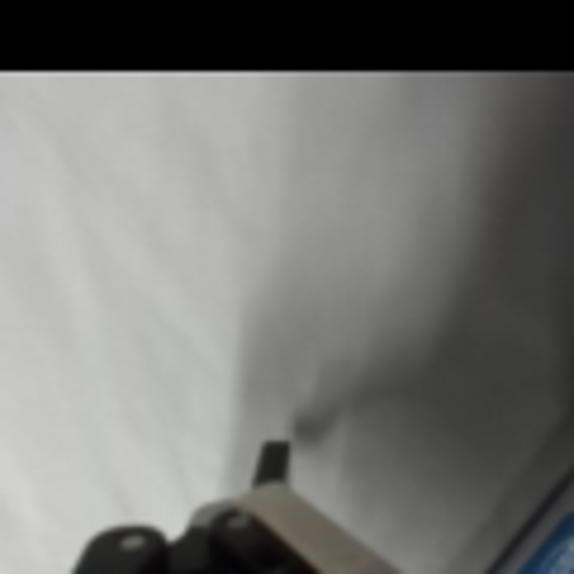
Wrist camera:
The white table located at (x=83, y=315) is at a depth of 17.0 centimeters.
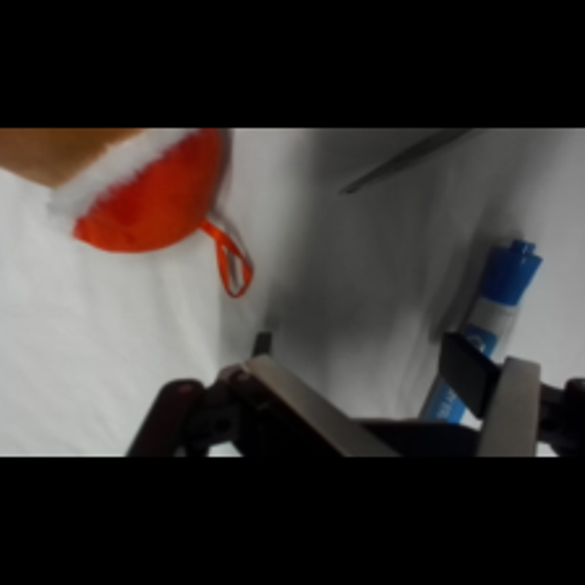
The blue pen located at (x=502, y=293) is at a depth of 15.1 centimeters.
